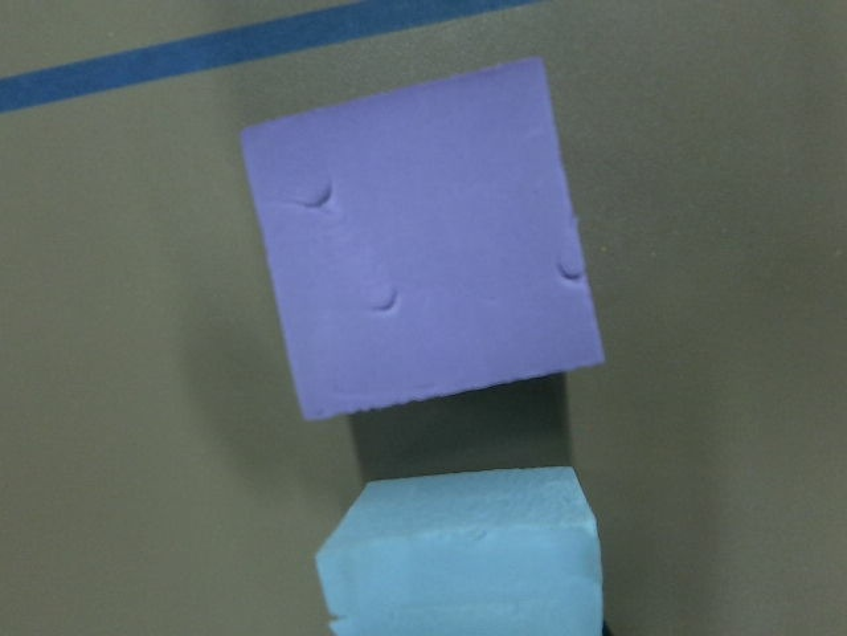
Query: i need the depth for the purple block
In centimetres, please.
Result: Approx. 11.9 cm.
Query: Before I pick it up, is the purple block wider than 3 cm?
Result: Yes.
